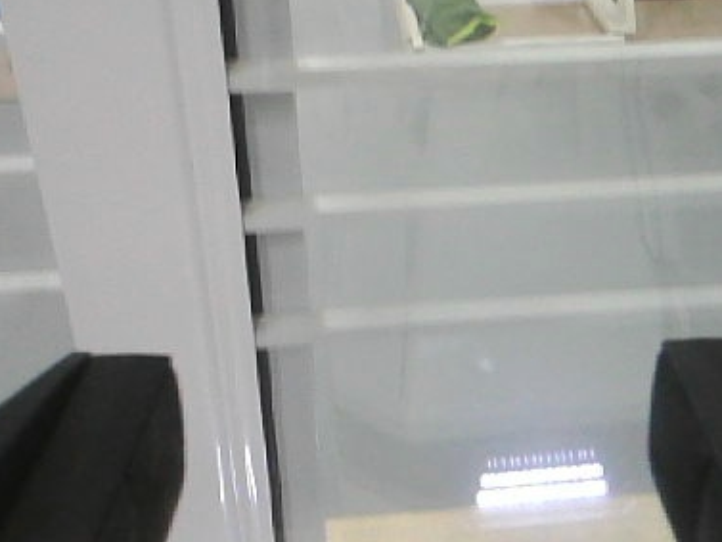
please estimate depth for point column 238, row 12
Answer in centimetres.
38.2 centimetres
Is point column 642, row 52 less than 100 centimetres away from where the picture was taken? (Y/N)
Y
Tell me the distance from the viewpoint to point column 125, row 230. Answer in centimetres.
38.9 centimetres
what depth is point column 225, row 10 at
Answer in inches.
14.6 inches
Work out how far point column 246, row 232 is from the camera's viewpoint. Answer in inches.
14.9 inches
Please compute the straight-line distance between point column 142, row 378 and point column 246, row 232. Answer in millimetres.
272 millimetres
